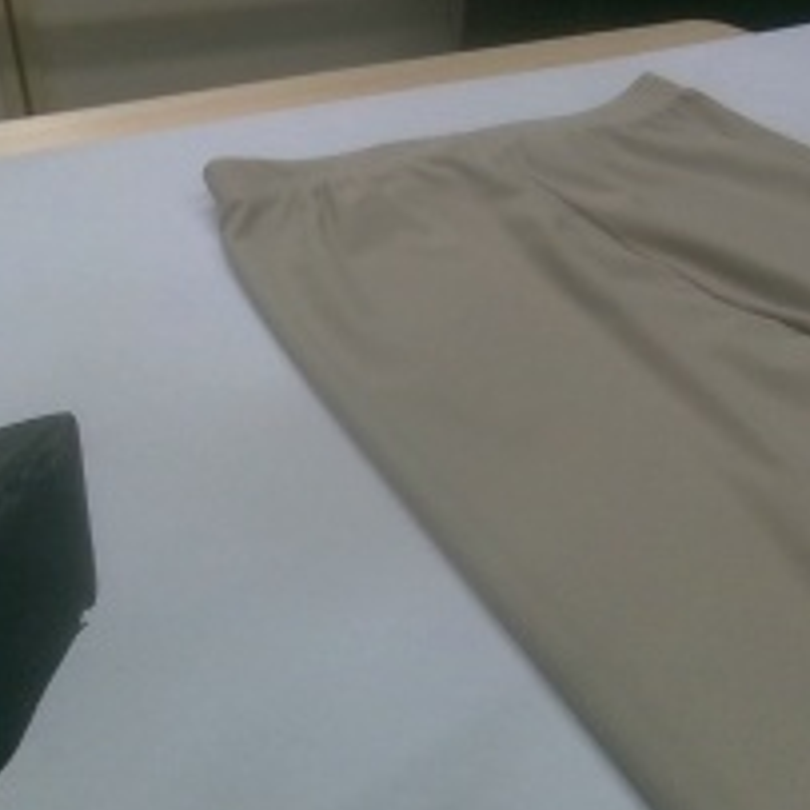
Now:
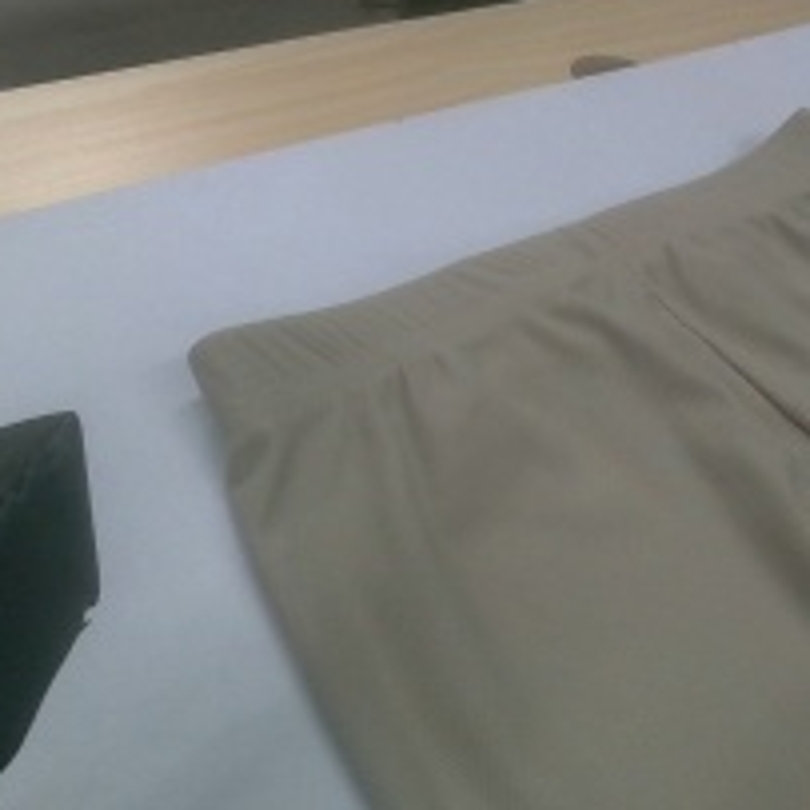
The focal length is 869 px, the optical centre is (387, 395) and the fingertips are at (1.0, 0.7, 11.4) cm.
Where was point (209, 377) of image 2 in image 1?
[212, 177]
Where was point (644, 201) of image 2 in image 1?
[515, 121]
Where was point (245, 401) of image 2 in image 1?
[231, 185]
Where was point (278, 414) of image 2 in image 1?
[249, 192]
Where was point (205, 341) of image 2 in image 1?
[211, 161]
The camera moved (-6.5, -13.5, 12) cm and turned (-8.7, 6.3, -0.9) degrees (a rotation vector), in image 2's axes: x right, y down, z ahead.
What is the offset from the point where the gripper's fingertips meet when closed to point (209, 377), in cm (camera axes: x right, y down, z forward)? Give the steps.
Same point in image 1: (212, 177)
Lens distortion: small
Corrected for the turn = (212, 177) rotated by (8.7, -6.3, 0.9) degrees = (102, 17)
Disparity in y = 17 - 377 = -360 px
Pixels from centre = 17 - 395 = -378 px
Depth = (focal length * move down - pixels from centre * move ahead) / disparity = (869 * (-13.5) - (-378) * 12) / (-360) = (-11731.5 - (-4536)) / (-360) = -7195.5 / (-360) = 20.0 cm
Right of the camera = (x - centre x) * depth / focal length = (209 - 387) * 20.0 / 869 = -4.1 cm
Down from the camera = (y - centre y) * depth / focal length = (377 - 395) * 20.0 / 869 = -0.4 cm
Offset = (right, down, depth) - fingertips = (-4.1, -0.4, 20.0) - (1.0, 0.7, 11.4) = (-5.1, -1.1, 8.6) cm
Between the fingers? no
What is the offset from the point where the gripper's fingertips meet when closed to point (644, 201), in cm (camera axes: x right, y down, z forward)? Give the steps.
Same point in image 1: (515, 121)
Lens distortion: small
Corrected for the turn = (515, 121) rotated by (8.7, -6.3, 0.9) degrees = (429, -27)
Disparity in y = -27 - 201 = -228 px
Pixels from centre = -27 - 395 = -422 px
Depth = (focal length * move down - pixels from centre * move ahead) / disparity = (869 * (-13.5) - (-422) * 12) / (-228) = (-11731.5 - (-5064)) / (-228) = -6667.5 / (-228) = 29.2 cm
Right of the camera = (x - centre x) * depth / focal length = (644 - 387) * 29.2 / 869 = 8.6 cm
Down from the camera = (y - centre y) * depth / focal length = (201 - 395) * 29.2 / 869 = -6.5 cm
Offset = (right, down, depth) - fingertips = (8.6, -6.5, 29.2) - (1.0, 0.7, 11.4) = (7.6, -7.2, 17.8) cm
Between the fingers? no
